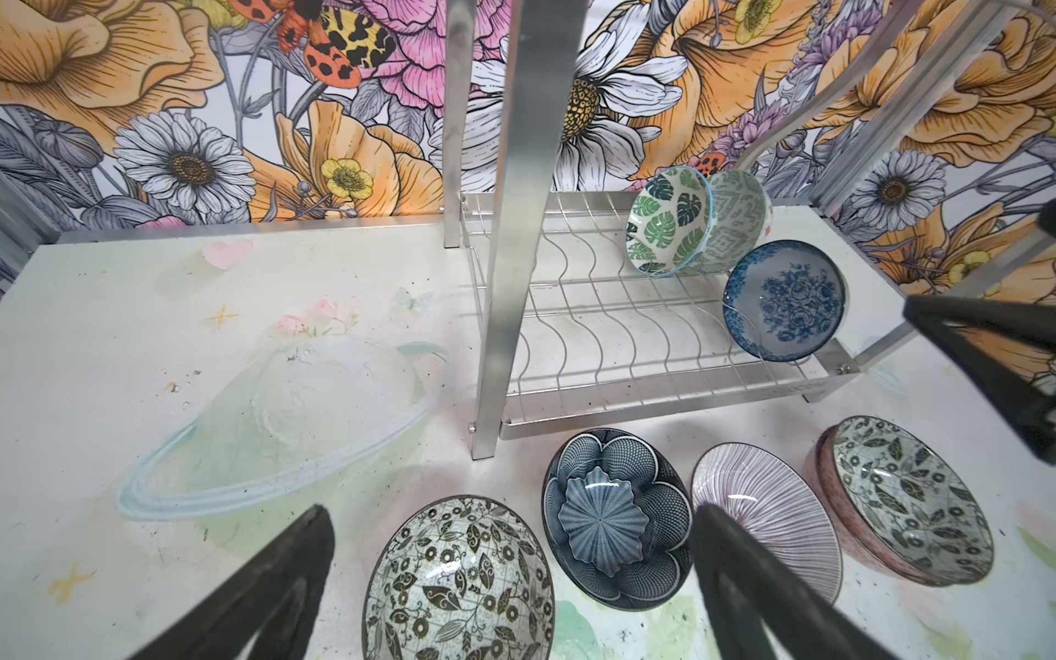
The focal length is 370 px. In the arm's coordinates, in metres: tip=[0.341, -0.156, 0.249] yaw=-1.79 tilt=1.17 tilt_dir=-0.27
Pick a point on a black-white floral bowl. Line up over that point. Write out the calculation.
Black-white floral bowl: at (460, 592)
Where the gripper would land: (473, 610)
Gap right in the picture ≈ -0.011 m
Gap up in the picture ≈ 0.011 m
Picture right, in the arm's axes = (cos(yaw), sin(yaw)) = (cos(-1.79), sin(-1.79)) = (-0.217, -0.976)
Picture up, in the arm's axes = (-sin(yaw), cos(yaw)) = (0.976, -0.217)
Move = gap right · picture right + gap up · picture up = -0.011 · (-0.217, -0.976) + 0.011 · (0.976, -0.217) = (0.013, 0.008) m
Target = tip + move = (0.341, -0.156) + (0.013, 0.008) = (0.354, -0.148) m
Length of the move = √(0.013² + 0.008²) = 0.015 m
Lined up before the move (within 0.02 m)? 0.015 < 0.02, so yes
